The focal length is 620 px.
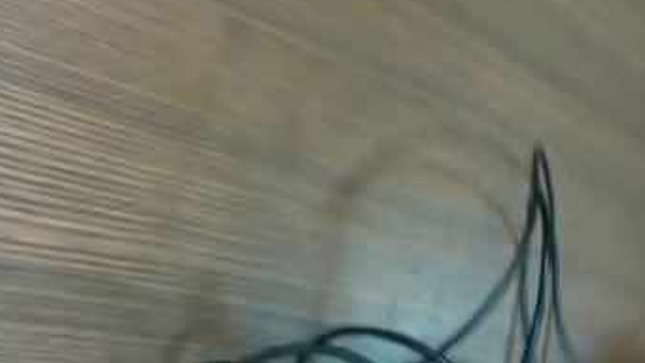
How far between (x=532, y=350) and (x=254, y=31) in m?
0.22

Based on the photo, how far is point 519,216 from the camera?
0.32 meters

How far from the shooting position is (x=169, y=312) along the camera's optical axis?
0.22 metres

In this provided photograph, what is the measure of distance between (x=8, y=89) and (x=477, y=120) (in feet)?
0.67

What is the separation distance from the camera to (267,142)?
0.799 feet

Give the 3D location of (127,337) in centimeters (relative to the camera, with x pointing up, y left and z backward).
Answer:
(-5.1, 6.2, -20.9)

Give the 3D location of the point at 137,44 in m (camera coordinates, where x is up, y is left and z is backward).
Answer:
(0.046, 0.061, -0.220)

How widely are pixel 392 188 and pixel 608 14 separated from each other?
228 mm

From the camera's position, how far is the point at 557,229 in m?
0.34

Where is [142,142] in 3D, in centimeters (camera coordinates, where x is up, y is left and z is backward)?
(1.3, 5.9, -21.8)

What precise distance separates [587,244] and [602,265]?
0.02m

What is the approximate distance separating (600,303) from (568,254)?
45 millimetres

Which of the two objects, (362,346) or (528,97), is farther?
(528,97)

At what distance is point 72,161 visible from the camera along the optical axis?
0.21 metres

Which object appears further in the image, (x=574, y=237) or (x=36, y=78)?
(x=574, y=237)

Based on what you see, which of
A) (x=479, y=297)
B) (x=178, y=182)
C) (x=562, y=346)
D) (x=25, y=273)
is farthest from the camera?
(x=562, y=346)

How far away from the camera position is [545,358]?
324mm

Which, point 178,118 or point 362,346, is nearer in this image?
point 178,118

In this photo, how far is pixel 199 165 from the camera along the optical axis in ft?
0.75

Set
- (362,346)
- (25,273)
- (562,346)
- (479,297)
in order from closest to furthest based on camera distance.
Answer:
(25,273) < (362,346) < (479,297) < (562,346)

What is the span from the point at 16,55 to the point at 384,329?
0.17m

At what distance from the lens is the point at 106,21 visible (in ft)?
0.71

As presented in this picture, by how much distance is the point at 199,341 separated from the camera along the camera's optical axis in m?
0.22
